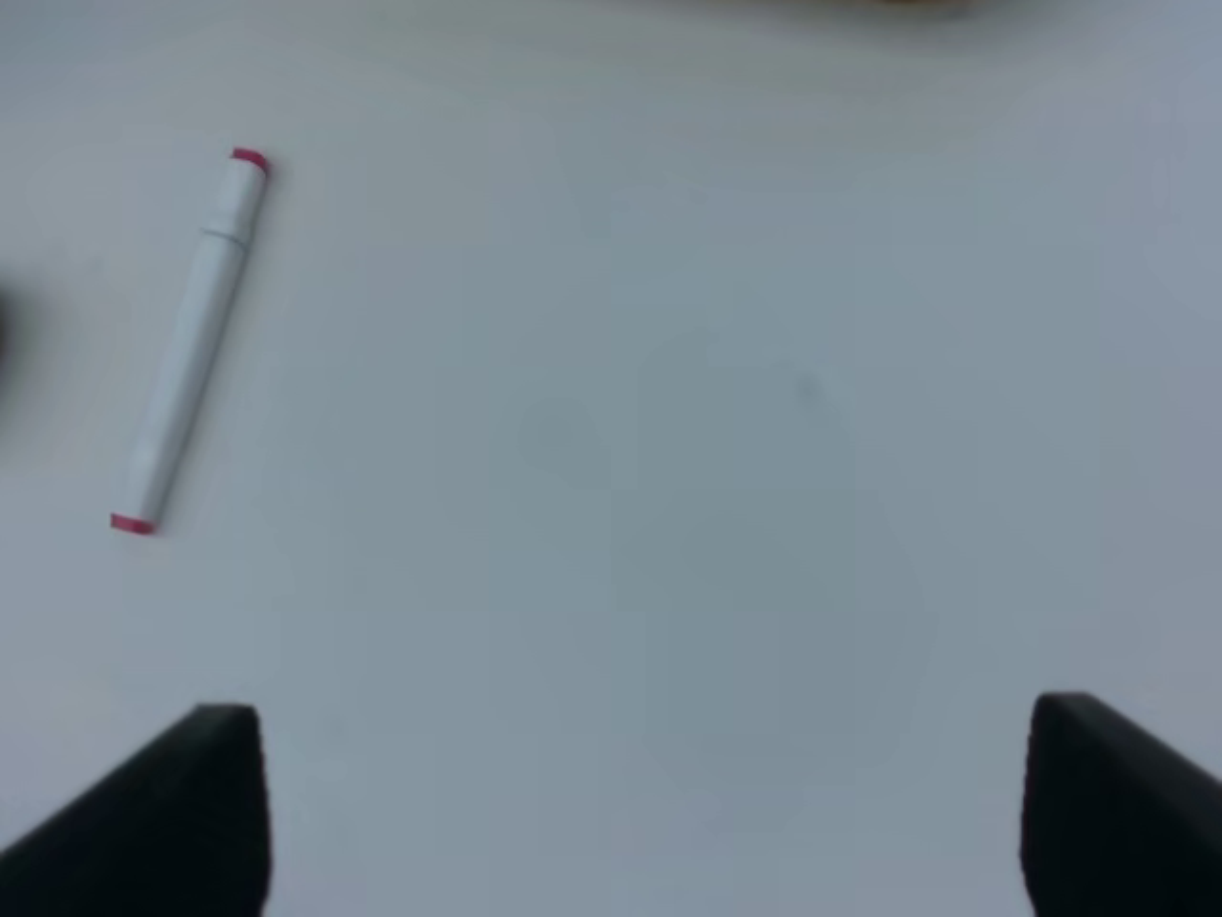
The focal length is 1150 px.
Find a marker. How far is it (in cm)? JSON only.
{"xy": [188, 344], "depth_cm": 43.5}
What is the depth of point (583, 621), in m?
0.410
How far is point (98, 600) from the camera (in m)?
0.432
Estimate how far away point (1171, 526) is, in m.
0.397
